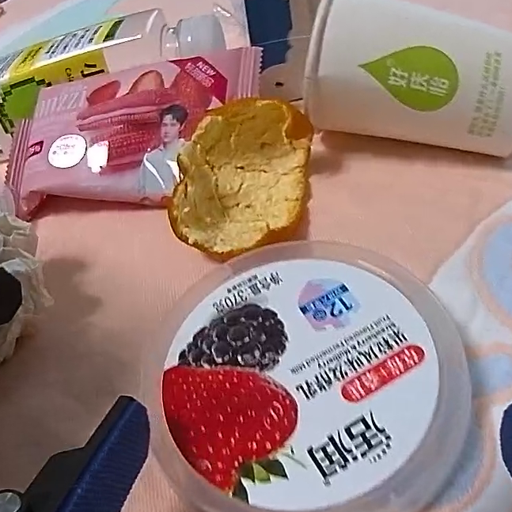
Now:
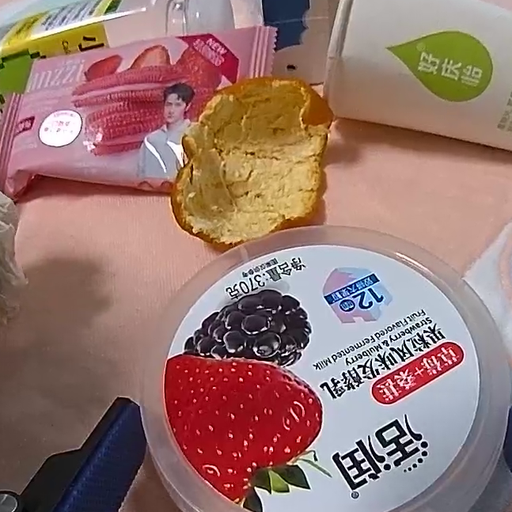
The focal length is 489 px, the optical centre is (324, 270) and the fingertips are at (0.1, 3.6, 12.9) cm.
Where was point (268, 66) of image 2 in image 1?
[255, 85]
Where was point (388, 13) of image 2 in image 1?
[359, 33]
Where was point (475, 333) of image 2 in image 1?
[436, 334]
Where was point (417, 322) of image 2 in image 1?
[382, 327]
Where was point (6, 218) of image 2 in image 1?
[30, 246]
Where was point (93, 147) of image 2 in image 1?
[97, 167]
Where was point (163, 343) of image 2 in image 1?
[164, 345]
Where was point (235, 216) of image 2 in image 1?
[228, 226]
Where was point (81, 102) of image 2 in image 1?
[85, 126]
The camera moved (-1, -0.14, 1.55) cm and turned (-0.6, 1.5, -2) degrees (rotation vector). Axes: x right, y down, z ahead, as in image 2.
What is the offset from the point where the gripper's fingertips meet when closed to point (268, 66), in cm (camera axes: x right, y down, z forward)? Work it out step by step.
In image 1: (255, 85)
Lens distortion: large, but it mostly cancels out here
Corrected for the turn = (255, 85) rotated by (0.6, -1.5, 2) degrees = (248, 76)
Parallax in x = 248 - 268 = -20 px
Pixels from centre = 248 - 324 = -76 px
Depth = (focal length * move right - pixels from centre * move ahead) / parallax = (489 * (-1) - (-76) * 1.55) / (-20) = (-489 - (-117.8)) / (-20) = -371.2 / (-20) = 18.6 cm
Right of the camera ~ -2.3 cm
Down from the camera ~ -8.3 cm
From the fingertips = (right, down, depth) - fingertips = (-2.3, -8.3, 18.6) - (0.1, 3.6, 12.9) = (-2.4, -11.9, 5.7) cm
Between the fingers? no
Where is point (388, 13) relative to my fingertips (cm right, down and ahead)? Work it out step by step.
In image 1: (359, 33)
Lens distortion: too large to triangulate
Estimated depth ~ 14.3 cm
Right of the camera ~ 2.1 cm
Down from the camera ~ -8.4 cm
From the fingertips = (right, down, depth) - fingertips = (2.1, -8.4, 14.3) - (0.1, 3.6, 12.9) = (2.0, -12.0, 1.4) cm
Between the fingers? no
